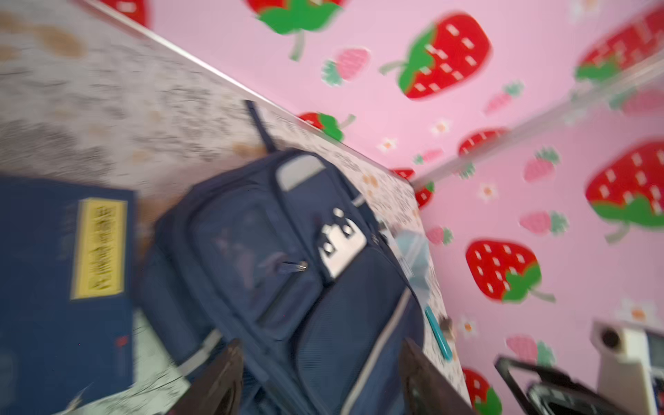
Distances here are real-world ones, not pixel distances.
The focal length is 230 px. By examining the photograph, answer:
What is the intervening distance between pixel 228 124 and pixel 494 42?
0.527 meters

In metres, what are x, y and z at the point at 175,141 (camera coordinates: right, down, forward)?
(-0.202, -0.098, 0.319)

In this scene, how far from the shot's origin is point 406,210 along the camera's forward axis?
758 millimetres

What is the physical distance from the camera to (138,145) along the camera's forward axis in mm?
288

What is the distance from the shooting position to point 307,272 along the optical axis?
329 mm

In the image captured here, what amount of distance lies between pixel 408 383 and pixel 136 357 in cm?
24.4

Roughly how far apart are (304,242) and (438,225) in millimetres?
660

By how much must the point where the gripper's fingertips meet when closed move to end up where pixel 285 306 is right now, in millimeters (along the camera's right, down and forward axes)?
(-45, 52, 194)

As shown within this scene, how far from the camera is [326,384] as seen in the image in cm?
27.9

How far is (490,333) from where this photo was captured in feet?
2.210

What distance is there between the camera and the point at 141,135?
29.3cm

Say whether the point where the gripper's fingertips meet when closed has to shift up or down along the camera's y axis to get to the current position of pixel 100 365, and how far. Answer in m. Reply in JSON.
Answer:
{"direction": "down", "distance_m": 0.063}

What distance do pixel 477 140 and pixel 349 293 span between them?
67.8cm

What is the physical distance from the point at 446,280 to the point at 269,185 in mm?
715

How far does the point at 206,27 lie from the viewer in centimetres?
37.2

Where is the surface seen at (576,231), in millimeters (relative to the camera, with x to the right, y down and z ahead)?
(634, 30, 578)

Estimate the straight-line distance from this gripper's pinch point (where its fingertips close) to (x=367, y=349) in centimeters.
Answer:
27.8

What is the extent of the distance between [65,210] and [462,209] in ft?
2.988

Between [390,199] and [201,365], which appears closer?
[201,365]

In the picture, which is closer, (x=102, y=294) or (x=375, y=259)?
(x=102, y=294)

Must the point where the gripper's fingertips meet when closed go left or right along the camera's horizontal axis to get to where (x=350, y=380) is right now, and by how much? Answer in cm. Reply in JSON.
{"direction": "right", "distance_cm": 3.7}

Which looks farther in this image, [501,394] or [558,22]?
[501,394]

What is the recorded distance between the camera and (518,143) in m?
0.695

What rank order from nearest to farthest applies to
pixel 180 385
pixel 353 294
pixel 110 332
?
1. pixel 110 332
2. pixel 180 385
3. pixel 353 294

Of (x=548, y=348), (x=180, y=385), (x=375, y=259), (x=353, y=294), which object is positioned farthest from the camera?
(x=548, y=348)

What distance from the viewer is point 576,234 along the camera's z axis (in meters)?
0.576

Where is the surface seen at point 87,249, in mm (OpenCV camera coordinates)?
(-221, 27, 218)
